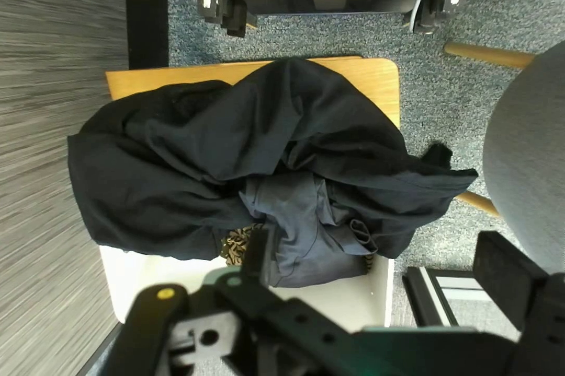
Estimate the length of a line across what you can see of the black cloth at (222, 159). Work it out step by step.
Actual span ≈ 35.6 cm
Edges: (68, 160), (417, 158)
Span in pixels = sqrt((417 - 68)^2 + (160 - 158)^2) = 349 px
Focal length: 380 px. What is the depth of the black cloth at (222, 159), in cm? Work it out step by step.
Distance from the camera = focal length * actual span / span in pixels = 380 * 35.6 / 349 = 38.8 cm
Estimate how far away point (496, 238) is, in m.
0.146
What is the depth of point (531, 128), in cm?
58.6
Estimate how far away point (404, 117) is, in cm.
129.5
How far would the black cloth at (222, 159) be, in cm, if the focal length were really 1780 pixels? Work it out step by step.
Distance from the camera = focal length * actual span / span in pixels = 1780 * 35.6 / 349 = 181.6 cm
